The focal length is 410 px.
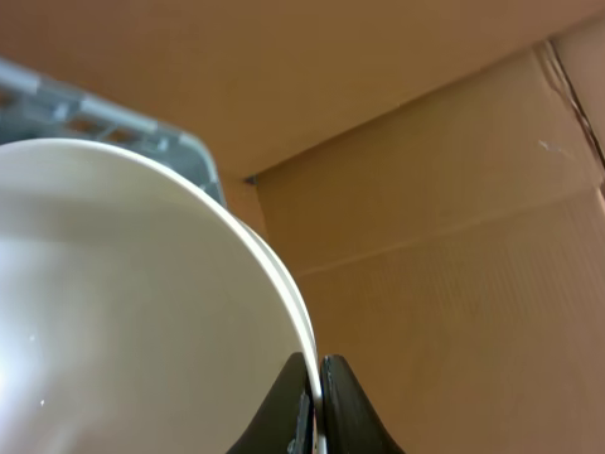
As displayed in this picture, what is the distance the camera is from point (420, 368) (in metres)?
0.575

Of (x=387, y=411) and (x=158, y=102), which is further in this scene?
(x=387, y=411)

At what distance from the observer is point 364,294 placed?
2.043ft

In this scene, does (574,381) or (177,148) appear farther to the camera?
(574,381)

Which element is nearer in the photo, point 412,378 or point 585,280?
point 585,280

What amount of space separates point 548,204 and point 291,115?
0.347m

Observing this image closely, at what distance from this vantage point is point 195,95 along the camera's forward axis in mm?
420

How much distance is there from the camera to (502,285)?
1.744 ft

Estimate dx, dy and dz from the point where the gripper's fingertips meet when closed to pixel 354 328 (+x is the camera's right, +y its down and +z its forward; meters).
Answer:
(0.078, 0.121, 0.531)

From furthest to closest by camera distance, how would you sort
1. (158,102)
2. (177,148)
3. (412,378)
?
(412,378) > (158,102) > (177,148)

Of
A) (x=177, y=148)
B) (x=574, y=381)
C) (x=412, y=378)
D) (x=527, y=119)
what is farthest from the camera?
(x=412, y=378)

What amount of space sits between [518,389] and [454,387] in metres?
0.080

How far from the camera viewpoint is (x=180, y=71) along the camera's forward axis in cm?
37.9

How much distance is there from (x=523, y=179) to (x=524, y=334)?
202 millimetres

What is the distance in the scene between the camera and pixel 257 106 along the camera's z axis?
1.553 feet

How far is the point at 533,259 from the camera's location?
516 mm

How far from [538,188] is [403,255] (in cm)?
19.9

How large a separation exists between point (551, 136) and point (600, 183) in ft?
0.269

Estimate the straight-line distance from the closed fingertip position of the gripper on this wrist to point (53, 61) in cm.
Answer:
34.8

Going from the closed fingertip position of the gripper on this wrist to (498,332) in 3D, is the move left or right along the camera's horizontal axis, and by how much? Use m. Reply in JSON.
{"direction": "right", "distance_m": 0.256}

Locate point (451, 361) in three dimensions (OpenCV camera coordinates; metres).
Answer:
(0.206, 0.185, 0.555)

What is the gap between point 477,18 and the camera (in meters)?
0.412

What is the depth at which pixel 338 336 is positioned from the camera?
0.638 m

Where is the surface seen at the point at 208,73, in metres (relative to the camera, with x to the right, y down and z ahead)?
(-0.090, -0.147, 0.393)

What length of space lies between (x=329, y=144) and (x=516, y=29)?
30.1 centimetres

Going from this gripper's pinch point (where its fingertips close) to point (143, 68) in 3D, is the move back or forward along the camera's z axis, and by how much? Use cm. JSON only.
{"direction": "forward", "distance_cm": 26.7}

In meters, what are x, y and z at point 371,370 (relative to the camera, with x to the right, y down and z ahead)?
(0.103, 0.214, 0.608)
